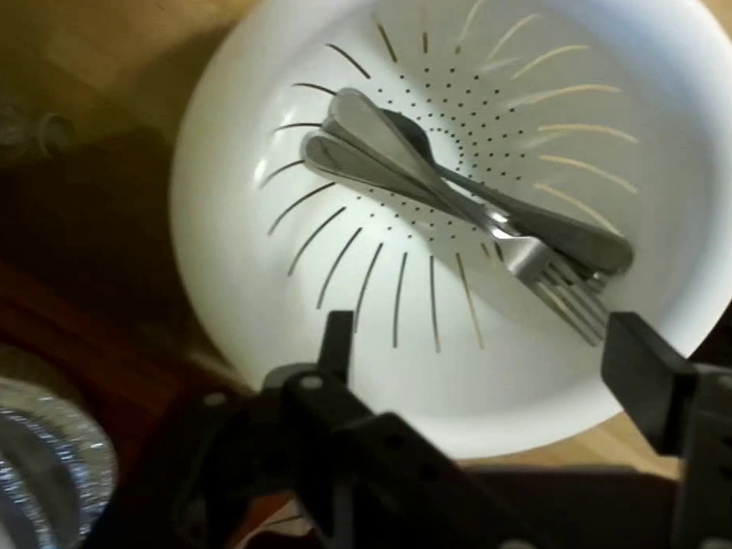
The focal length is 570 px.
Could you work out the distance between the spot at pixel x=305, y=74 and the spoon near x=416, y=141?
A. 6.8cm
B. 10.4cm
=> B.
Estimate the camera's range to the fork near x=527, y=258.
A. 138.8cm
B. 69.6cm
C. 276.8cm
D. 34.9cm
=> D.
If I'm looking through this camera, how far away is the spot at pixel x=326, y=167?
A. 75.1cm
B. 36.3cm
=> B.
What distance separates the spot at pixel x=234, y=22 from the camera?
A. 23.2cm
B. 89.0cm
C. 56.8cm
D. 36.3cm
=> D.
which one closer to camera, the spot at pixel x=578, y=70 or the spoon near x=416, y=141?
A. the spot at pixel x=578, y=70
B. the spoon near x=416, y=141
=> A.
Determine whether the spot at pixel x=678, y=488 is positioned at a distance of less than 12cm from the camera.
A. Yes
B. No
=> A.
